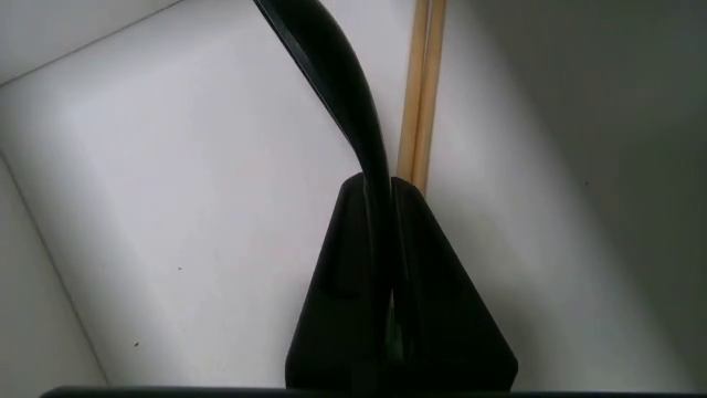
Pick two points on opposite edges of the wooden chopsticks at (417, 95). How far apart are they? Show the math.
Physical size ~ 1.5 cm
Opposite edges: (406, 94), (435, 97)
Apparent size = sqrt((435 - 406)**2 + (97 - 94)**2) = 29 px
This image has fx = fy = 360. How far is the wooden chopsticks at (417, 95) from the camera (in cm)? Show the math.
Depth = focal length * physical size / apparent size = 360 * 1.5 / 29 = 18.6 cm
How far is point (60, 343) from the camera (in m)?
0.151
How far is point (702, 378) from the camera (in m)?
0.164
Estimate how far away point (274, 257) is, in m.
0.166
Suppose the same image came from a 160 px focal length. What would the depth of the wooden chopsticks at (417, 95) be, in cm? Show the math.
Depth = focal length * physical size / apparent size = 160 * 1.5 / 29 = 8.3 cm
